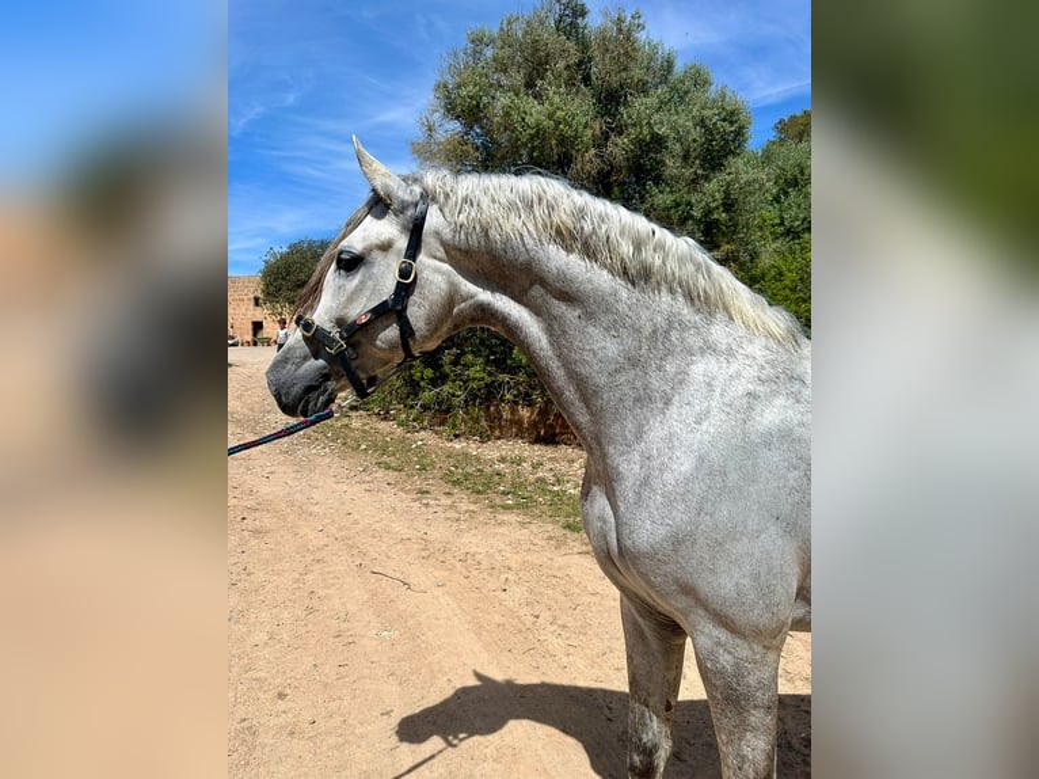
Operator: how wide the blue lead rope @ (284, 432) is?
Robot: 2.3 cm.
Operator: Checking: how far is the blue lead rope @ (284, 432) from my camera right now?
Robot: 164.7 cm.
